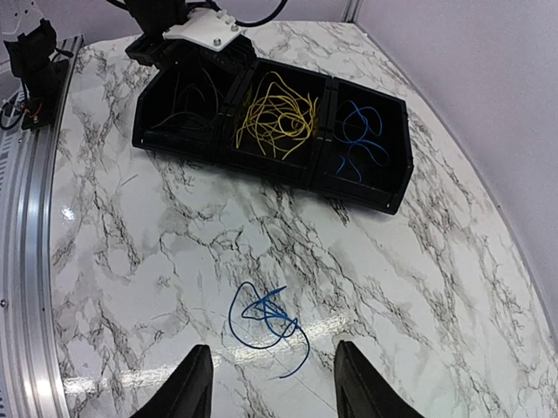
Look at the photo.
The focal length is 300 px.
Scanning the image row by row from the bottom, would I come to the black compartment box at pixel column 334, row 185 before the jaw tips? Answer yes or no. No
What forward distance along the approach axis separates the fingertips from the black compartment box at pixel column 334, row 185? 28.0 cm
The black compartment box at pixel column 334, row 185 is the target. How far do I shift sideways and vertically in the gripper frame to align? Right 7.8 cm, down 4.9 cm
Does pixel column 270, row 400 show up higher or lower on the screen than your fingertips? Lower
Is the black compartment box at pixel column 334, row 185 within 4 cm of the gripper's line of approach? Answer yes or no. No
